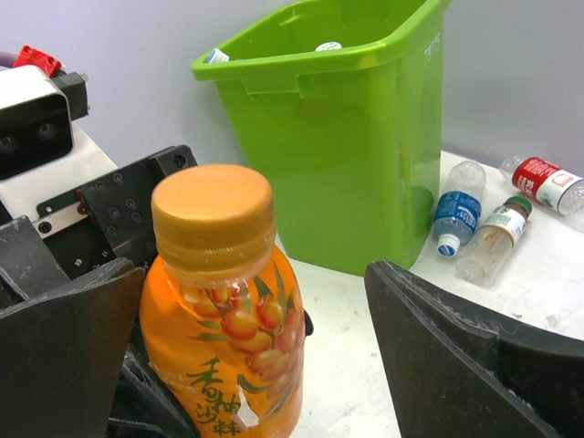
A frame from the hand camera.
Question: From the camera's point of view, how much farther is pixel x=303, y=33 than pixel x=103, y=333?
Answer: Pixel x=303, y=33 is 59.7cm farther back.

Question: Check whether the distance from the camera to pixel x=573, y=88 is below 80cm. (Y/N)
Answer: Y

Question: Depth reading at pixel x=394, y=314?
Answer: Estimated at 12.5cm.

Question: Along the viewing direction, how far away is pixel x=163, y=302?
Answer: The depth is 12.9cm.

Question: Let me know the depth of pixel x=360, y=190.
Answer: About 54.3cm from the camera.

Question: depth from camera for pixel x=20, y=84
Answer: I'd say 16.3cm.

